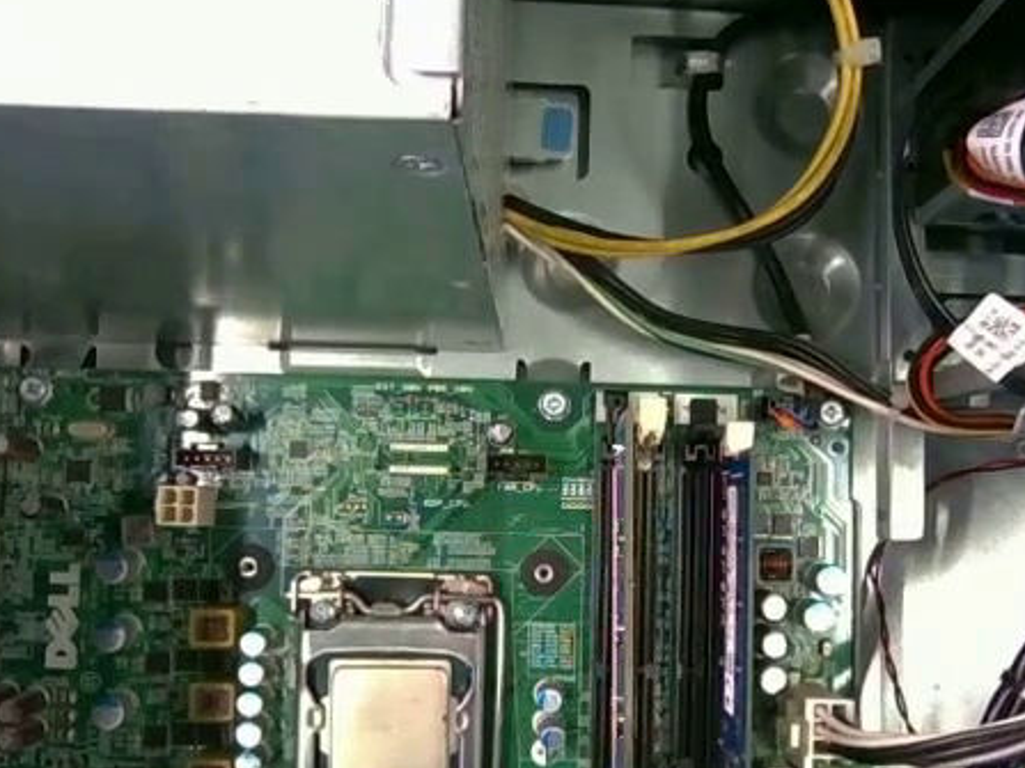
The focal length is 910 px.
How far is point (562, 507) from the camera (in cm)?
23.6
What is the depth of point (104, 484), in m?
0.23
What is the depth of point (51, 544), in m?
0.23
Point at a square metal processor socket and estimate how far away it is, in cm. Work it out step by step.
Pixel: (386, 702)
Edges: (329, 725), (450, 725)
Apparent span = 450 − 329 = 121 px
Physical span ≈ 3.0 cm
Distance = focal length × physical span ÷ apparent span = 910 × 3.0 ÷ 121 = 22.6 cm
